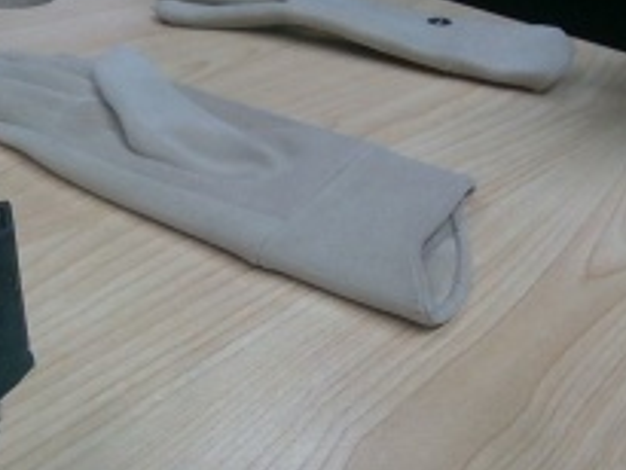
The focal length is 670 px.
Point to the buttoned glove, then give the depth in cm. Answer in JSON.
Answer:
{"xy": [386, 25], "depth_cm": 37.8}

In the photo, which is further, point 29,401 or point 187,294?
point 187,294

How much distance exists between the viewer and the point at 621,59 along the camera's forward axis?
41.1 centimetres

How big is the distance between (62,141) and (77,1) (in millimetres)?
210

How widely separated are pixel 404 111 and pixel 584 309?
144 mm

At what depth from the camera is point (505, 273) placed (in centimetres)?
22.4

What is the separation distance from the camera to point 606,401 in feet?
0.592

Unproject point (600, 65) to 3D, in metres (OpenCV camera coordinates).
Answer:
(0.171, -0.101, 0.397)

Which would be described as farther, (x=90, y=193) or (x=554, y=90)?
(x=554, y=90)

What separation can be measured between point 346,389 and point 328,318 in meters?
0.027

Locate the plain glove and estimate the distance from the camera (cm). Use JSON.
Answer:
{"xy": [218, 169], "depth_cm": 25.0}

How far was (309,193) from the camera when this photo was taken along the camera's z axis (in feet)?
0.810

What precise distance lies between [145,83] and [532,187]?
0.166m

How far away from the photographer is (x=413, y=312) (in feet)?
0.643

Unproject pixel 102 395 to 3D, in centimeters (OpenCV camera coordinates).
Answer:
(-5.3, 4.0, 16.6)

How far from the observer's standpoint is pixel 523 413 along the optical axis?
175 millimetres

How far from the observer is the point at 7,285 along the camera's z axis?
8.5cm

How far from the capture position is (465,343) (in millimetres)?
194

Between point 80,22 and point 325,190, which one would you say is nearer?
point 325,190
